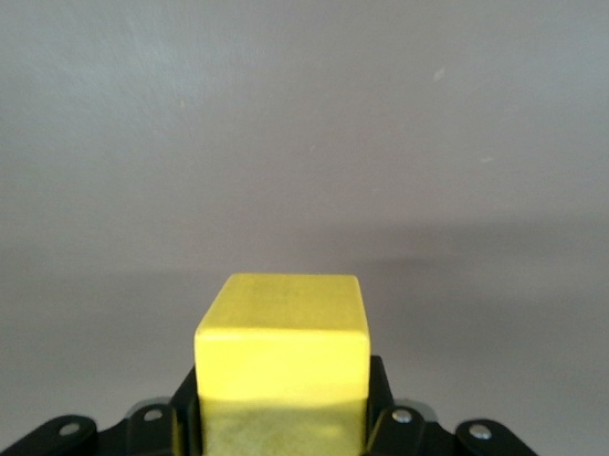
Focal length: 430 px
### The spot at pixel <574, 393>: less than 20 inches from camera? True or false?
True

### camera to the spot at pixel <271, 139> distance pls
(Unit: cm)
About 28.8 centimetres from the camera.

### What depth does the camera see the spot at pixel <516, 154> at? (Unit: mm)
The depth is 288 millimetres.

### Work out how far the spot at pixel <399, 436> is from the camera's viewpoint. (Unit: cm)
Its depth is about 10.5 centimetres.

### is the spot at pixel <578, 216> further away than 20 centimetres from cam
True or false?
True

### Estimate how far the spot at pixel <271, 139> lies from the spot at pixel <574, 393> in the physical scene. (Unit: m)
Straight line: 0.298 metres.

